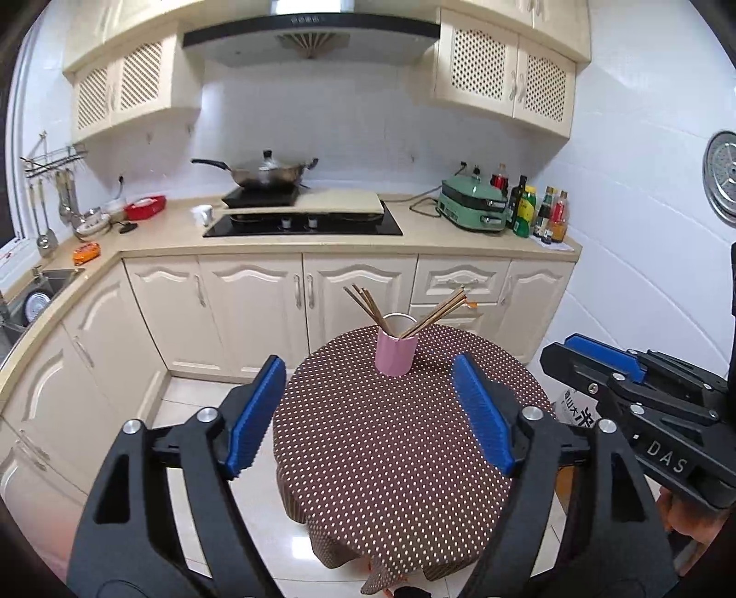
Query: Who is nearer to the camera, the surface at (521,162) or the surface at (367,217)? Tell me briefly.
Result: the surface at (367,217)
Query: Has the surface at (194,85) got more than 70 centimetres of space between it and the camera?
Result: yes
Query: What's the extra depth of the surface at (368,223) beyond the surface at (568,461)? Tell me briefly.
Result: Roughly 104.2 centimetres farther from the camera.
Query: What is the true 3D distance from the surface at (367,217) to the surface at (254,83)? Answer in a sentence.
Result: That's roughly 90.2 centimetres.
